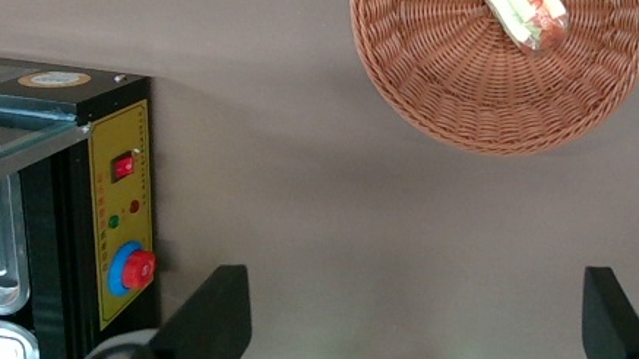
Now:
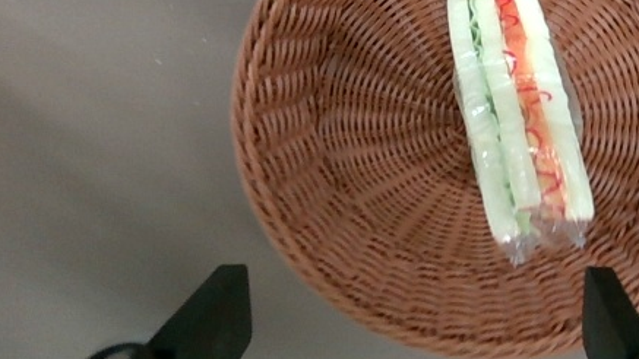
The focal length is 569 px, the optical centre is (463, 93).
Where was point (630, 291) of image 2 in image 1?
[624, 70]
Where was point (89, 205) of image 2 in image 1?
[290, 153]
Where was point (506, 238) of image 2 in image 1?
[524, 39]
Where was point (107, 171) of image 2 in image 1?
[294, 127]
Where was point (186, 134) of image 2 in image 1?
[332, 87]
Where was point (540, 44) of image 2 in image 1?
out of view
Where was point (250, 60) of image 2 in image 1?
[358, 15]
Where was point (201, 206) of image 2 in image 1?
[355, 128]
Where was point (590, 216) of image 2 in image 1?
[563, 12]
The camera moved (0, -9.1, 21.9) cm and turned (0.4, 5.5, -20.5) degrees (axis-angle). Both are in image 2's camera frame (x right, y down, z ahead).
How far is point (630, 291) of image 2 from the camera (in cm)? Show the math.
Same point in image 1: (624, 70)
Lens distortion: small
Without the rotation = (624, 70) rotated by (-0.4, -5.5, 20.5) degrees = (565, 121)
Parallax in y = 121 - 291 = -170 px
Pixels from centre = 121 - 93 = 28 px
Depth = (focal length · move down - pixels from centre · move ahead) / parallax = (569 · (-9.1) - 28 · 21.9) / (-170) = (-5177.9 - 613.2) / (-170) = -5791.1 / (-170) = 34.1 cm
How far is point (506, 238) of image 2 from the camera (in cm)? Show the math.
Same point in image 1: (524, 39)
Lens distortion: small
Without the rotation = (524, 39) rotated by (-0.4, -5.5, 20.5) degrees = (484, 58)
Parallax in y = 58 - 238 = -180 px
Pixels from centre = 58 - 93 = -35 px
Depth = (focal length · move down - pixels from centre · move ahead) / parallax = (569 · (-9.1) - (-35) · 21.9) / (-180) = (-5177.9 - (-766.5)) / (-180) = -4411.4 / (-180) = 24.5 cm
